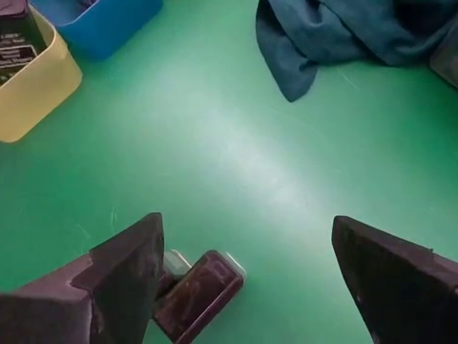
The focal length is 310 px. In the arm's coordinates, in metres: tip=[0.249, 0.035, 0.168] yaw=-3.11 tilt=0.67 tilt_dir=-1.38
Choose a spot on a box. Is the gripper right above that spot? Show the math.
Box: at (199, 290)
Spot straight below the gripper: (257, 252)
Offset right in the picture ≈ -0.035 m
Offset up in the picture ≈ -0.027 m
Picture right, in the arm's axes = (cos(yaw), sin(yaw)) = (cos(-3.11), sin(-3.11)) = (-1.000, -0.032)
Picture up, in the arm's axes = (-sin(yaw), cos(yaw)) = (0.032, -1.000)
Move = offset right * picture right + offset up * picture up = -0.035 * (-1.000, -0.032) + (-0.027) * (0.032, -1.000) = (0.034, 0.028) m
Goal = tip + move = (0.249, 0.035) + (0.034, 0.028) = (0.283, 0.063) m
Distance to move = sqrt(0.034^2 + 0.028^2) = 0.044 m
Lined up (within 0.02 m)? 0.044 >= 0.02, so no
